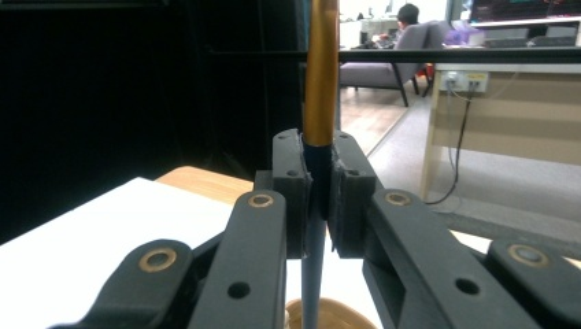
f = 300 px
Find the distance between the thin brush near (318, 82) and the camera. (Unit: meters) Reply in plain English.
Answer:
It's 0.088 metres away.
I want to know how far the thin brush near (318, 82) is from the spot at (77, 41). (Unit: meters) Reply in plain English.
Answer:
About 1.231 metres apart.
What's the distance from my viewpoint to the spot at (122, 25) (meters)? Reply in plain English.
Answer:
1.114 metres.
The spot at (403, 74): more than 1.3 metres from the lens or not? Answer yes or no.
Answer:
Yes
How far does the camera sit from the spot at (344, 61) (meters)? Reply in plain English.
Answer:
It's roughly 1.060 metres from the lens.
